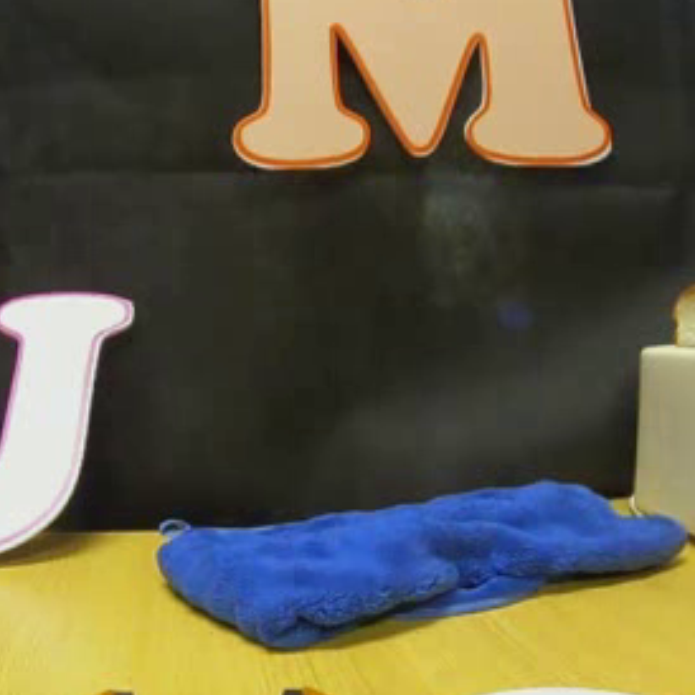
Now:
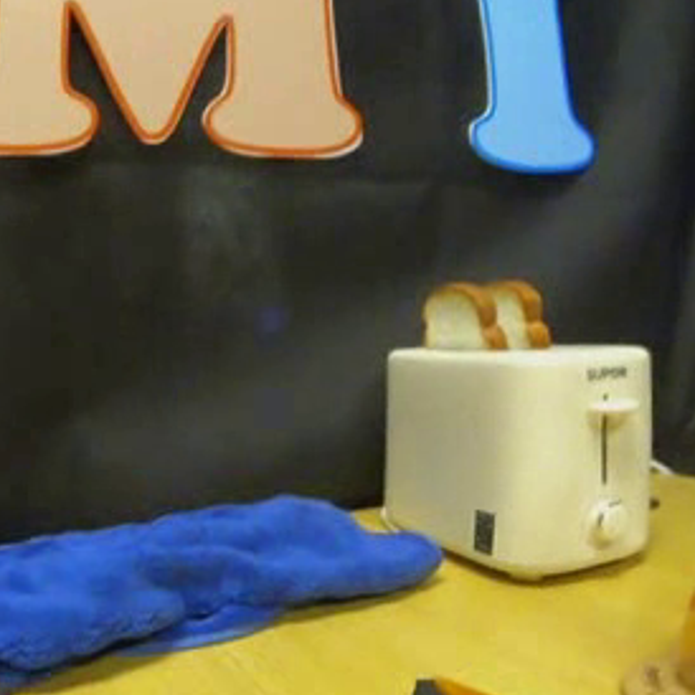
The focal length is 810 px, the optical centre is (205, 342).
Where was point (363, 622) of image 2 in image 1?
[613, 596]
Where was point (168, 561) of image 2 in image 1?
[447, 533]
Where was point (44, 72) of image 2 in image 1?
[318, 91]
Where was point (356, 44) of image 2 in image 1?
[598, 57]
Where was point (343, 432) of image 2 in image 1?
[599, 425]
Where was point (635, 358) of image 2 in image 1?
out of view
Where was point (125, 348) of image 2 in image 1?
[401, 347]
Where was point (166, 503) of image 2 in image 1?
[434, 492]
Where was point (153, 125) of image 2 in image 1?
[420, 139]
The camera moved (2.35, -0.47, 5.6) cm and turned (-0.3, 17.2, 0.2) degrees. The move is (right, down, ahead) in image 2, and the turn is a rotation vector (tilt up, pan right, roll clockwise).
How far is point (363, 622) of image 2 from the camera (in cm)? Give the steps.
Same point in image 1: (613, 596)
Lens distortion: too large to triangulate
Estimated depth: about 40.3 cm
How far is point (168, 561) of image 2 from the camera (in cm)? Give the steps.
Same point in image 1: (447, 533)
Lens distortion: too large to triangulate
Estimated depth: about 40.7 cm
